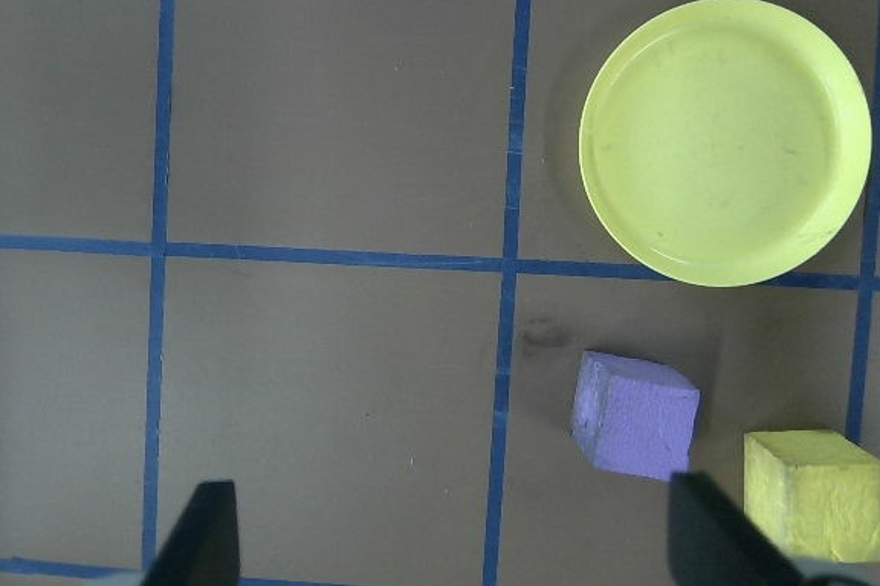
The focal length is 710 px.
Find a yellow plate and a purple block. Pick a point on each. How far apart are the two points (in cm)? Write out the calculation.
Yellow plate: at (724, 136), depth ~ 46.7 cm
Purple block: at (637, 405), depth ~ 42.1 cm
Gap across the image ~ 18.2 cm
Depth gap = 46.7 - 42.1 = 4.6 cm
Straight-line distance = sqrt(gap across the image**2 + depth gap**2) = sqrt(18.2**2 + 4.6**2) = 18.8 cm
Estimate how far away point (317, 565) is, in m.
0.504
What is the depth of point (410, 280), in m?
0.486
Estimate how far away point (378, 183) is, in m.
0.483
